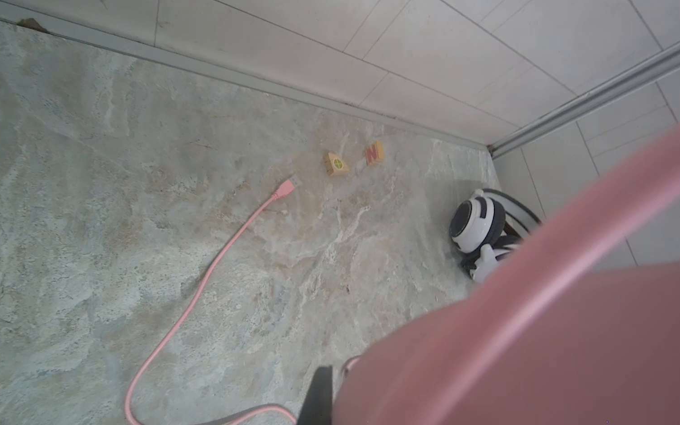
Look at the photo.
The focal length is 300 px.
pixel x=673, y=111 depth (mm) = 579
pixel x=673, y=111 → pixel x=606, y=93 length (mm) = 106
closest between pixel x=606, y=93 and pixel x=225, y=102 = pixel x=225, y=102
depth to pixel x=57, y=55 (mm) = 296
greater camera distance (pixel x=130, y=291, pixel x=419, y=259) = pixel x=419, y=259
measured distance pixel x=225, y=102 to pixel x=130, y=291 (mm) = 235
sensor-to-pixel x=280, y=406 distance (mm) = 318
